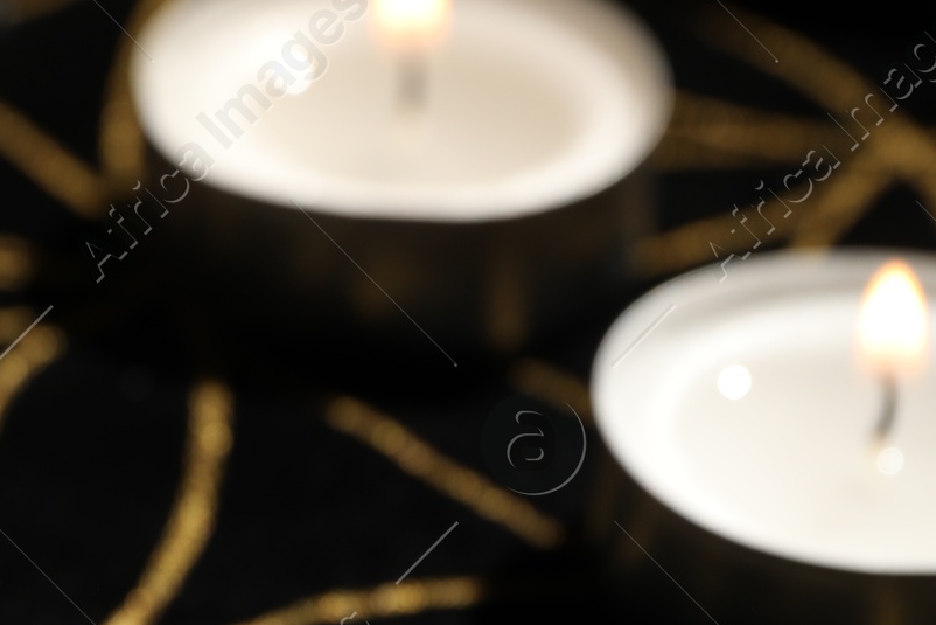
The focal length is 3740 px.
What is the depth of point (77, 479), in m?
0.272
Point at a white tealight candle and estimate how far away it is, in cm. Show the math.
Pixel: (395, 141)
Edge pixels: (142, 125), (647, 153)
Apparent size = sqrt((647 - 142)**2 + (153 - 125)**2) = 506 px
True size ~ 3.8 cm
Depth = focal length * true size / apparent size = 3740 * 3.8 / 506 = 28.1 cm
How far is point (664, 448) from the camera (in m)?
0.253
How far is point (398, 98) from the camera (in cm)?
28.6
